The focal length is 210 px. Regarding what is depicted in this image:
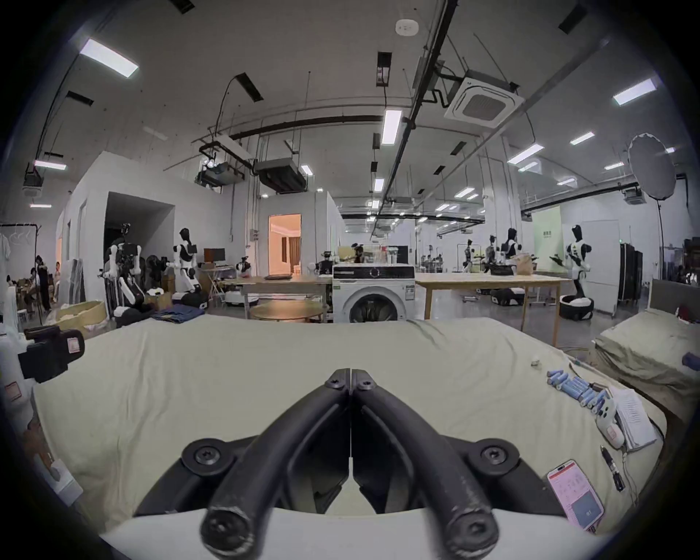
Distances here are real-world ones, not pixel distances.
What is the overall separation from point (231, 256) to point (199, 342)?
585.9 cm

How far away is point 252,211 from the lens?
5839 millimetres

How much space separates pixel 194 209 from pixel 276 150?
3.88 metres

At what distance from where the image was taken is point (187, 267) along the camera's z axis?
3042mm

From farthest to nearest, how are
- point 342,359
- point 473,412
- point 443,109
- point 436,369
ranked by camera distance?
point 443,109 → point 342,359 → point 436,369 → point 473,412

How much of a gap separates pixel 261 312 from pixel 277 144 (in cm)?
691.1

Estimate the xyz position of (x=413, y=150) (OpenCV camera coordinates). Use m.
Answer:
(2.469, -5.040, 6.833)

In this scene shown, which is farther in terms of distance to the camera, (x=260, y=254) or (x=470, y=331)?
(x=260, y=254)

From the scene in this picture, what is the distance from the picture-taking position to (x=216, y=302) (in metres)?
3.95

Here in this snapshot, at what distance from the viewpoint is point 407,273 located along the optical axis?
4.612ft

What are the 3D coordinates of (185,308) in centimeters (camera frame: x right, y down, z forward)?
(-99.1, 17.4, 98.7)

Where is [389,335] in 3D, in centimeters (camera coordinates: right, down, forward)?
(16.4, 22.8, 82.9)

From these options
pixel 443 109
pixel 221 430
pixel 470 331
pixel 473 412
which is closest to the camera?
pixel 221 430

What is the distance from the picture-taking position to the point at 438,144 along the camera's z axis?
6168 mm

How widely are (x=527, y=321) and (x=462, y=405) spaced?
312.4cm

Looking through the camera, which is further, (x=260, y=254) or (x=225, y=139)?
(x=260, y=254)

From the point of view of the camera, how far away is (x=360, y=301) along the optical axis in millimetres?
1457

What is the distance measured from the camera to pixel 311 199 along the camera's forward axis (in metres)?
6.19

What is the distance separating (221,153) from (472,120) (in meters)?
6.03

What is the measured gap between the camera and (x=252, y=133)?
3.33m

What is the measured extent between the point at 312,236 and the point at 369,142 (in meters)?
4.03

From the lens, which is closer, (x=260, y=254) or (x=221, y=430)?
(x=221, y=430)

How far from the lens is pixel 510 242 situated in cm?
325.0
